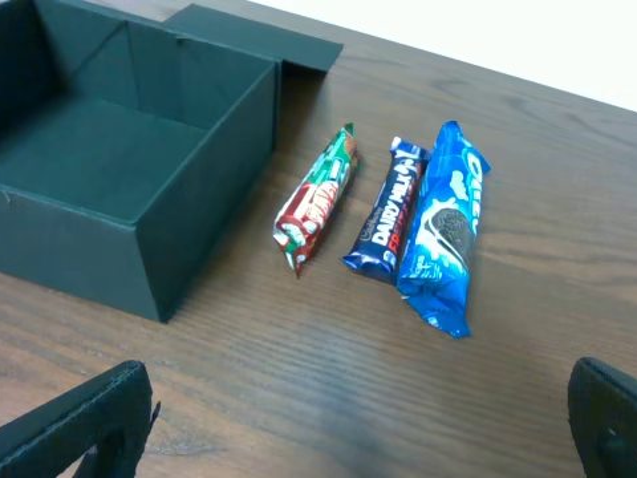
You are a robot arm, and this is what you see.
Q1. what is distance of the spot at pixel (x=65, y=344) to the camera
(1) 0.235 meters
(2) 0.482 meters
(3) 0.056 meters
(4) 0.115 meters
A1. 1

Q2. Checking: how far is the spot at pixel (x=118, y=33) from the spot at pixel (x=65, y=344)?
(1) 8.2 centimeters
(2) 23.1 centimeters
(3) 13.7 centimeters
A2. 2

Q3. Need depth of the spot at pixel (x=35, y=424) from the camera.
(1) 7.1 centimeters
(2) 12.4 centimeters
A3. 1

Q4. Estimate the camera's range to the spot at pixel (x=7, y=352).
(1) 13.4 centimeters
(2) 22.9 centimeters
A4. 2

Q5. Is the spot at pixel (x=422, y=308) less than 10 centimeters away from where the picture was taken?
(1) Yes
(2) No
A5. 2

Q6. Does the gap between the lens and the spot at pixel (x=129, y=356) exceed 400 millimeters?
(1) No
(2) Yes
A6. 1

